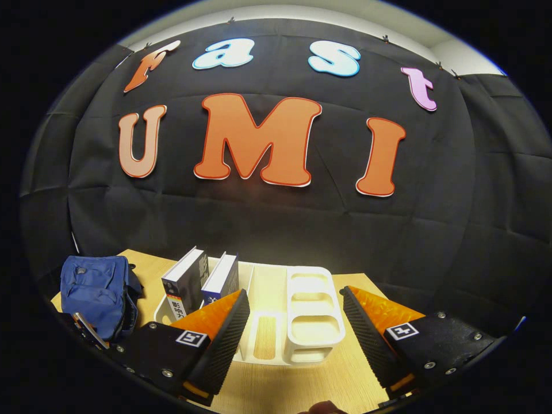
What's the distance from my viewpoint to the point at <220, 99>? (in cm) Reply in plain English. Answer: Along the camera's viewing axis, the point at <220, 99> is 43.7 centimeters out.
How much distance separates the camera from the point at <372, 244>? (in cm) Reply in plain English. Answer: From the viewpoint of this photo, the point at <372, 244> is 58.4 centimeters away.
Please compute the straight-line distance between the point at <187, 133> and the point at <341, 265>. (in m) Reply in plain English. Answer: The distance separating the point at <187, 133> and the point at <341, 265> is roughly 0.740 meters.
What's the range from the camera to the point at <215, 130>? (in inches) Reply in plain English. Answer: Looking through the camera, the point at <215, 130> is about 18.4 inches away.
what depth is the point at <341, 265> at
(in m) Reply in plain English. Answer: From where the picture was taken, the point at <341, 265> is about 0.626 meters away.
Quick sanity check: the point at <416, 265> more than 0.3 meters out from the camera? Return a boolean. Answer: true
